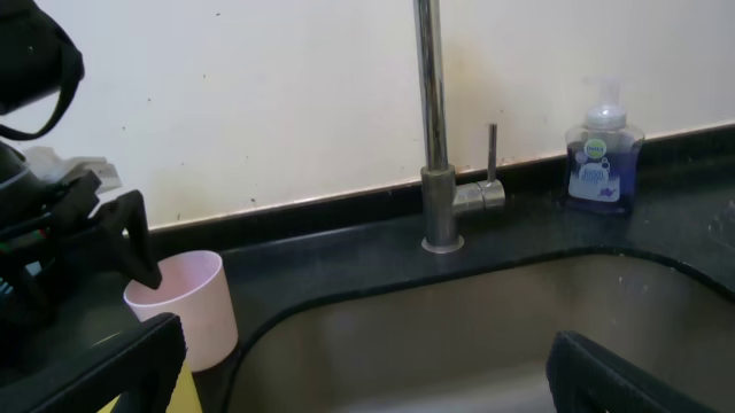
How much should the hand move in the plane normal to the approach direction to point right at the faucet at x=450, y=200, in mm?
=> Right 90 mm; down 116 mm.
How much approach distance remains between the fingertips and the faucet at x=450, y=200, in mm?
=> About 313 mm.
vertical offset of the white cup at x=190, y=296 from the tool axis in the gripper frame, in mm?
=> Down 123 mm.
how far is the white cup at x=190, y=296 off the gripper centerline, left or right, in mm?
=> Left 141 mm.
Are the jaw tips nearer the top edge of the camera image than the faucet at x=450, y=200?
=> No.
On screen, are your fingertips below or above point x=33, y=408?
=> Above.
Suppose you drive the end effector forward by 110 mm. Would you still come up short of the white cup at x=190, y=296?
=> Yes.
